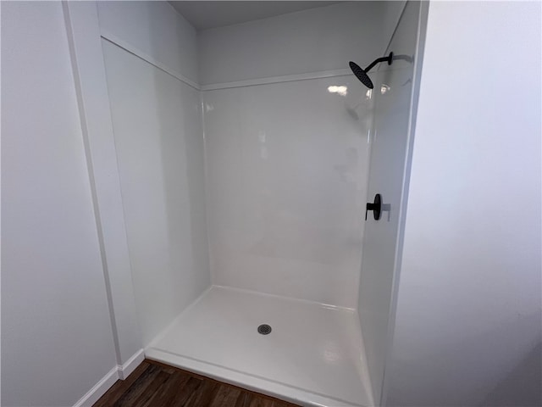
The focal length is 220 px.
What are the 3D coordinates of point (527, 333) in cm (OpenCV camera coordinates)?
(88, 45, 76)

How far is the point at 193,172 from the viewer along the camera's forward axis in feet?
6.13

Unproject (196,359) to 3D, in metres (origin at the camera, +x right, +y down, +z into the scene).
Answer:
(-0.47, 0.98, 1.40)

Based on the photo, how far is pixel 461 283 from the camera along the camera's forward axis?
30.6 inches

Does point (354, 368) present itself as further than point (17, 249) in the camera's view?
Yes

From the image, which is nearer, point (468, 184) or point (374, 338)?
point (468, 184)

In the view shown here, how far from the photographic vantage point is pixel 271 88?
5.69ft

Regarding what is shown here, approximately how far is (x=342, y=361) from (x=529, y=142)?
1.42 metres

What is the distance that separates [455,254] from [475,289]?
0.14m

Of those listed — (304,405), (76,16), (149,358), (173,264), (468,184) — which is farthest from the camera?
(173,264)

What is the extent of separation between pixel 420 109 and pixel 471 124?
155 millimetres

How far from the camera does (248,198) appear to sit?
1.97 meters

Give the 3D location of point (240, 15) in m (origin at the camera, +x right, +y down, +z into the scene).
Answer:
(-0.23, -1.37, 1.62)

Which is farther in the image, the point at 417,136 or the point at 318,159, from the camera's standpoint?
the point at 318,159

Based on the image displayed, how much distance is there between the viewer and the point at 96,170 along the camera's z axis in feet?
3.50

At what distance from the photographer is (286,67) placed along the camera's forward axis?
1.69 meters

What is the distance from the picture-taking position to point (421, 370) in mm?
878

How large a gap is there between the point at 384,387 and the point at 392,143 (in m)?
1.09

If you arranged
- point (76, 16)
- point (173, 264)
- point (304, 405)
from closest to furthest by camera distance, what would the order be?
point (76, 16)
point (304, 405)
point (173, 264)

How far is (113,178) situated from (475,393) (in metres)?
1.85

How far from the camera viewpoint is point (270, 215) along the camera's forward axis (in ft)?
6.37

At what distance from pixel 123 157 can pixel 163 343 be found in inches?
49.3

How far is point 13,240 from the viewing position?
813mm
